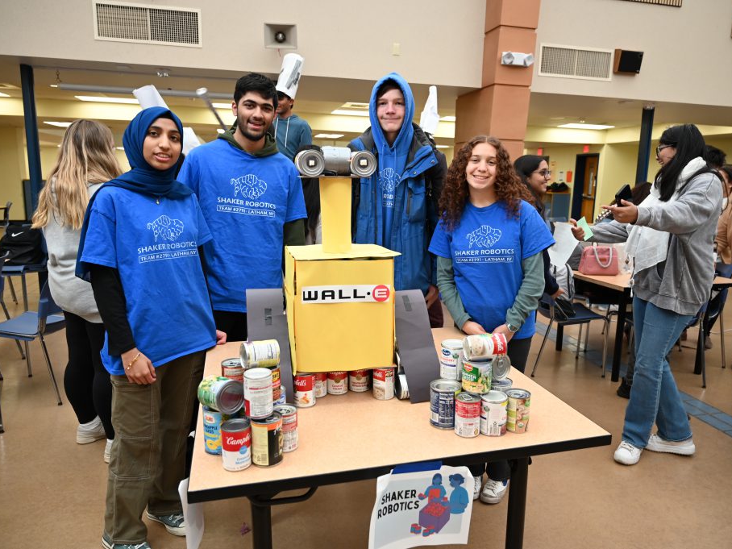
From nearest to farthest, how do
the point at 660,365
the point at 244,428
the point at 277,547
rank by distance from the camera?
the point at 244,428, the point at 277,547, the point at 660,365

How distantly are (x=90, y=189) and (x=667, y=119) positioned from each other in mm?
9101

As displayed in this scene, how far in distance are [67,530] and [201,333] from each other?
104cm

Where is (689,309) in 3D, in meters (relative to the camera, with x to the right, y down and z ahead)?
(1.46, 0.16, 2.25)

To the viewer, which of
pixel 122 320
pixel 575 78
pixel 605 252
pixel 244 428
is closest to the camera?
pixel 244 428

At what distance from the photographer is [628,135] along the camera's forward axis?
38.4ft

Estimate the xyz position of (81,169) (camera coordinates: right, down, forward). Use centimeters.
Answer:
(-127, -47, 232)

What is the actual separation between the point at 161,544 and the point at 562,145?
14734 mm

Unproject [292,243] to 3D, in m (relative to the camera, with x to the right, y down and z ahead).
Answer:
(-0.30, -0.13, 2.11)

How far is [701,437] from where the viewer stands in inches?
112

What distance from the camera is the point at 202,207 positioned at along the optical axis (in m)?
1.99

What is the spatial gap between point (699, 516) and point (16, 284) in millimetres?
7521

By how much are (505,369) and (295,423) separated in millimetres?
613

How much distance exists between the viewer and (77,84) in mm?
6830

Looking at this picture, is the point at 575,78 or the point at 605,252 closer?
the point at 605,252

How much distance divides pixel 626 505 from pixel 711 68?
686 centimetres

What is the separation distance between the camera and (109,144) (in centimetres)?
238

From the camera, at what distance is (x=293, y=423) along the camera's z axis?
1.23m

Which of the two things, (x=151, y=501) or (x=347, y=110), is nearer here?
(x=151, y=501)

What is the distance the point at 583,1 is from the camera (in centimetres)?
632

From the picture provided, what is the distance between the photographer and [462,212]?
79.7 inches

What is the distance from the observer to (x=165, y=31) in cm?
551

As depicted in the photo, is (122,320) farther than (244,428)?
Yes
